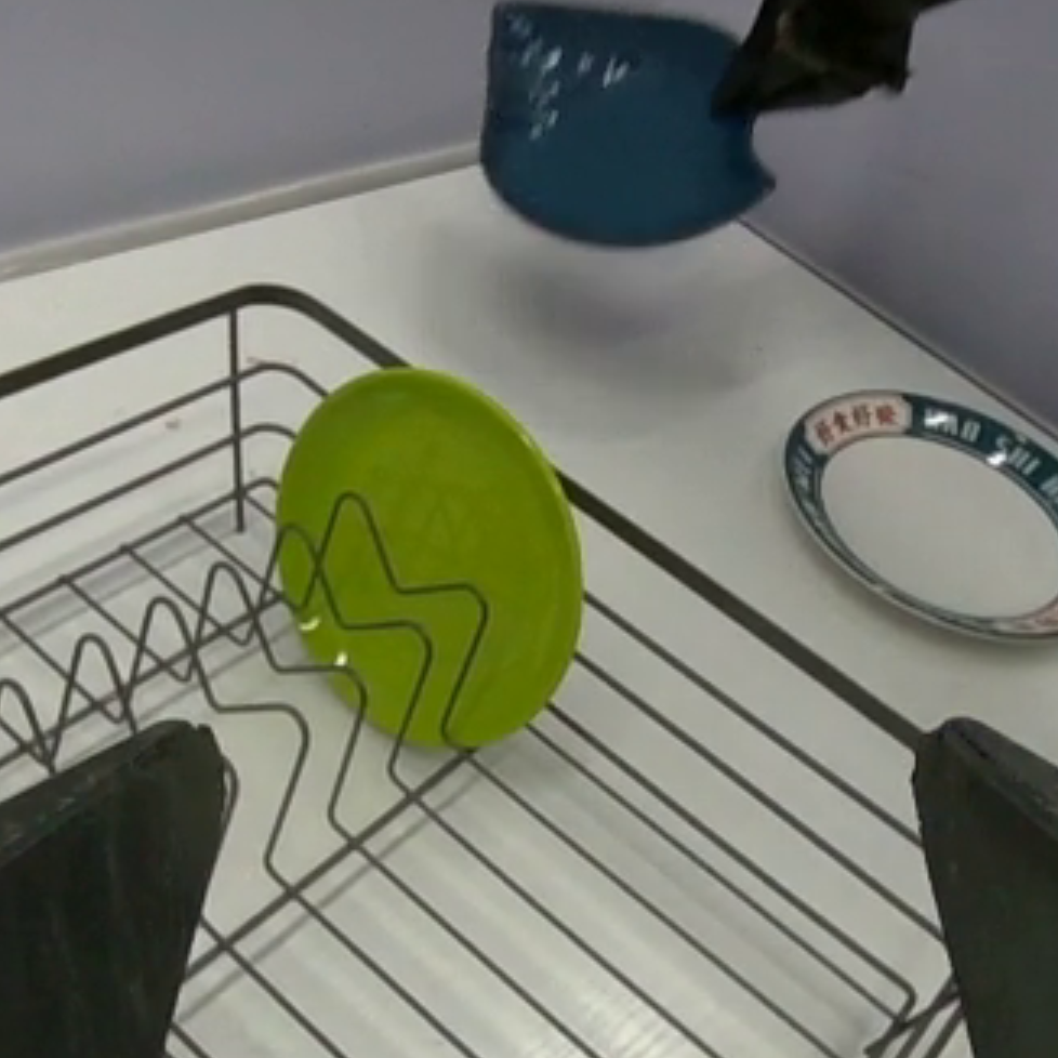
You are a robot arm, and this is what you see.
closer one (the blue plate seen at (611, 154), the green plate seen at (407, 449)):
green plate
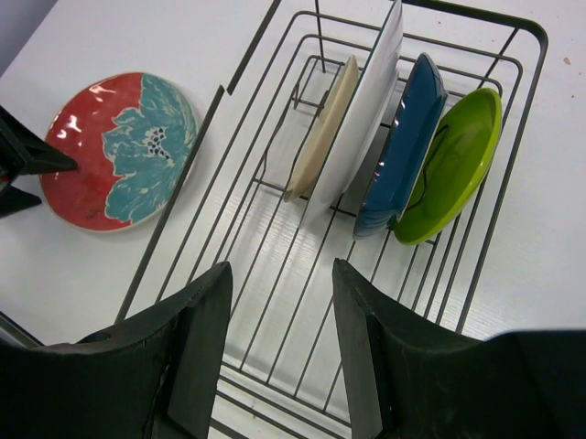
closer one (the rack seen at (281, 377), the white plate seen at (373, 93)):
white plate
